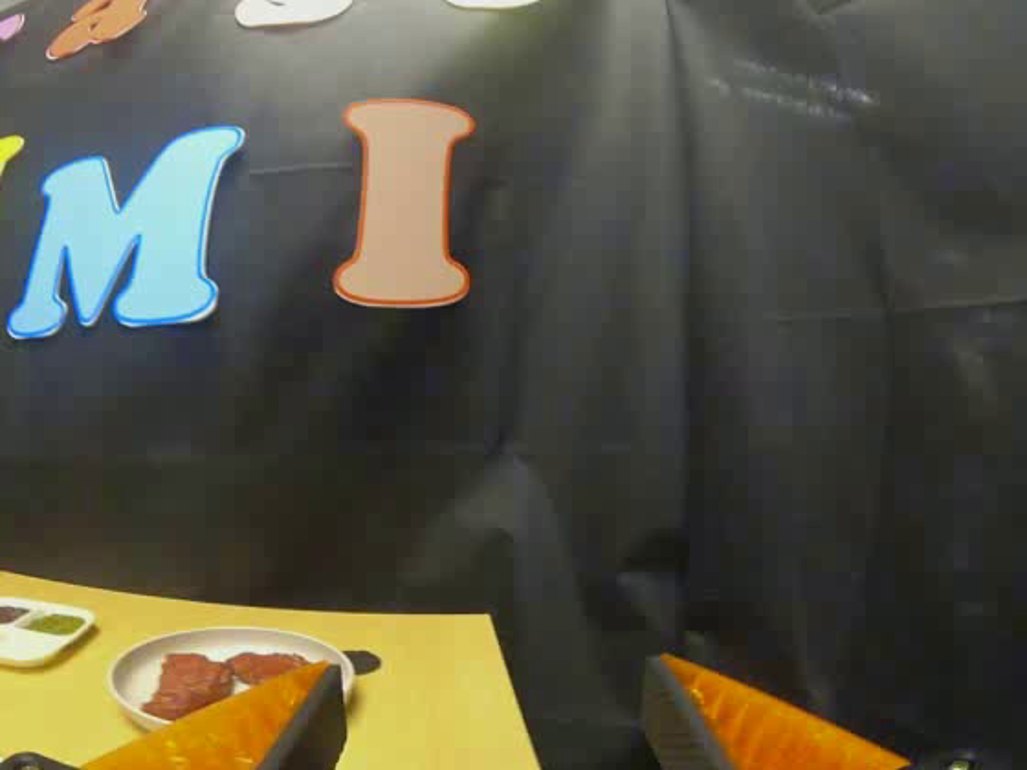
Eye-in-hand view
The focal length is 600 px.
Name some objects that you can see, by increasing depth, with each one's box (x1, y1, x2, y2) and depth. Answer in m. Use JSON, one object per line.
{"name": "brown meat piece", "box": [143, 653, 235, 720], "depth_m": 0.402}
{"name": "white oval plate", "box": [110, 627, 356, 730], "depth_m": 0.409}
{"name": "blue letter M", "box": [7, 126, 244, 339], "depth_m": 0.619}
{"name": "brown letter I", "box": [334, 99, 475, 308], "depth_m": 0.676}

